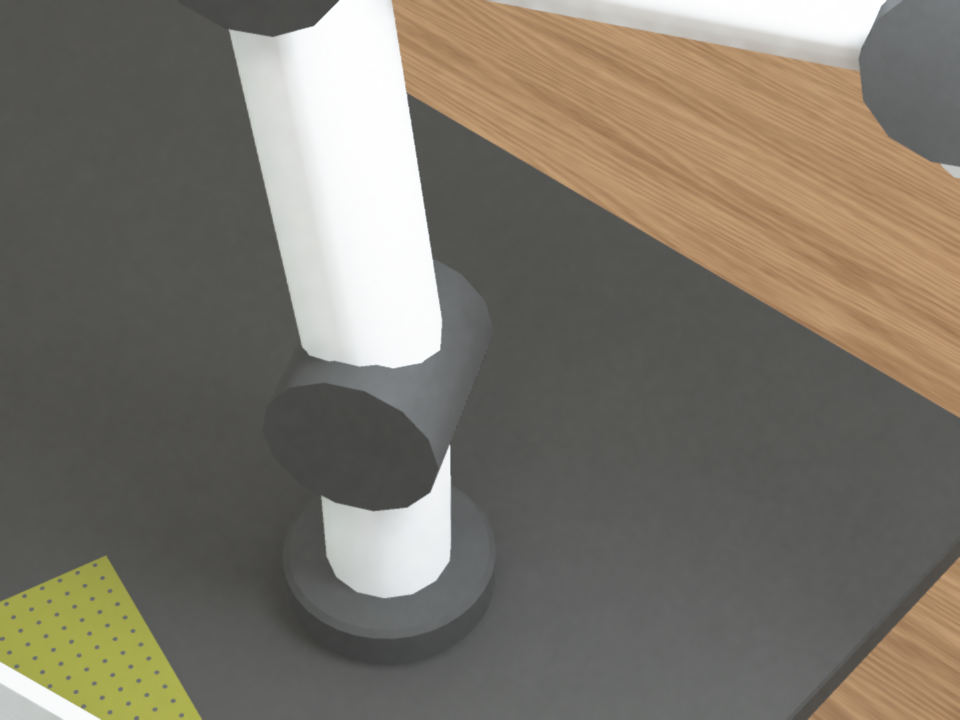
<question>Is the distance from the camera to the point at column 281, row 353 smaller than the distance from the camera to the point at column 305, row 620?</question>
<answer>No.</answer>
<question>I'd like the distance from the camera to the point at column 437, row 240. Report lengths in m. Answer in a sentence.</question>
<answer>The distance from the camera to the point at column 437, row 240 comes out to 1.46m.</answer>
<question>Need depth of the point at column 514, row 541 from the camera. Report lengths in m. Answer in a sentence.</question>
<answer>The estimated depth of the point at column 514, row 541 from the camera is 1.26m.</answer>
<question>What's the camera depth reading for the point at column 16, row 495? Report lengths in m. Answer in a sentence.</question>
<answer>From the viewpoint of this photo, the point at column 16, row 495 is 1.28m away.</answer>
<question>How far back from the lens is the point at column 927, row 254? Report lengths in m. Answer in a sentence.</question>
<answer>The range from the camera to the point at column 927, row 254 is 2.66m.</answer>
